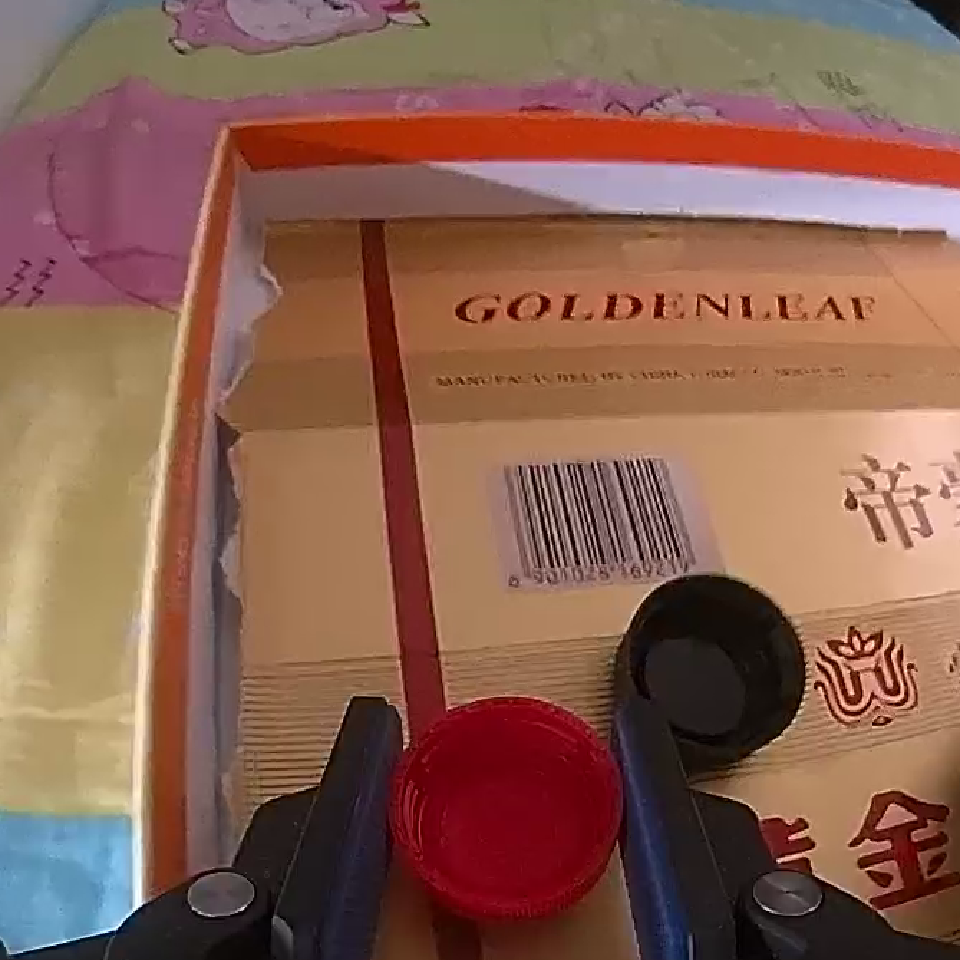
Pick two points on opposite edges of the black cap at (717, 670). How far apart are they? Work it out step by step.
Actual size: about 3.1 cm
Edges: (650, 593), (776, 738)
Size in pixels = sqrt((776 - 650)^2 + (738 - 593)^2) = 192 px
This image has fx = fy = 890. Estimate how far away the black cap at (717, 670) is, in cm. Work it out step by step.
Distance = focal length * actual size / size in pixels = 890 * 3.1 / 192 = 14.4 cm
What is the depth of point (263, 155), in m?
0.207
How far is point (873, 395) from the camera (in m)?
0.196
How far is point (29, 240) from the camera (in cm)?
22.1
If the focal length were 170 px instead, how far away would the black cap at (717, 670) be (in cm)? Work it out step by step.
Distance = focal length * actual size / size in pixels = 170 * 3.1 / 192 = 2.7 cm
